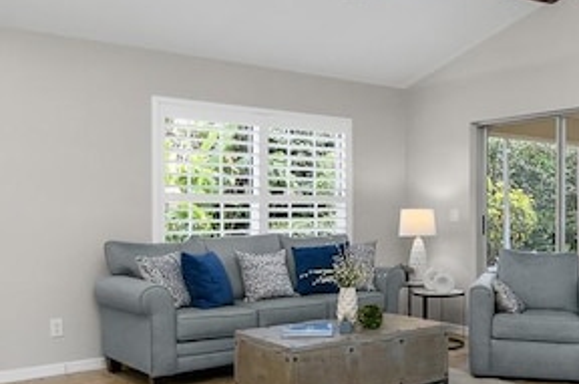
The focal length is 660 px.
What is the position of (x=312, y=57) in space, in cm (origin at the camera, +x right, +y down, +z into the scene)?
(24, -125, 626)

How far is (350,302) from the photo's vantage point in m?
4.19

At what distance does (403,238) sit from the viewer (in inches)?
281

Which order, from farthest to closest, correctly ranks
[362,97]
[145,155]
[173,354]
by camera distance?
[362,97] → [145,155] → [173,354]

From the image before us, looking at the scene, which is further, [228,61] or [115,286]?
[228,61]

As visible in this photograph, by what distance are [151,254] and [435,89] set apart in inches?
131

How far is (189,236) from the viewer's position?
5995 mm

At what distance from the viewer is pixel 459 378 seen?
15.4ft

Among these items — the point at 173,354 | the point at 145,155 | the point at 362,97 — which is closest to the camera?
the point at 173,354

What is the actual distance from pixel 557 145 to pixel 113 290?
3.85m

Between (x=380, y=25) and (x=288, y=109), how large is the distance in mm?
1281

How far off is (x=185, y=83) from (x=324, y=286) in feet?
7.00

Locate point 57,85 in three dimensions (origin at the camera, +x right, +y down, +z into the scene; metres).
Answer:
(-1.72, -0.81, 5.50)

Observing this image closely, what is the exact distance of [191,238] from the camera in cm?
595

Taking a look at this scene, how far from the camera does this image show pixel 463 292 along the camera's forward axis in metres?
6.30

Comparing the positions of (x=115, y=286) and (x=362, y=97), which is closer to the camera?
(x=115, y=286)

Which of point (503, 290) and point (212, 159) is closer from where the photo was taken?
point (503, 290)

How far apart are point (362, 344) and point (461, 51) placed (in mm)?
3716

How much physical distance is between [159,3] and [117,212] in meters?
1.69

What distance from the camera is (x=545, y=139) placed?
5.75 meters

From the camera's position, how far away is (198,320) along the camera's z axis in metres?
4.83

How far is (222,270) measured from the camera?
5.24m

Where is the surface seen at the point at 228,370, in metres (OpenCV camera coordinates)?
(-0.46, 1.42, 5.35)
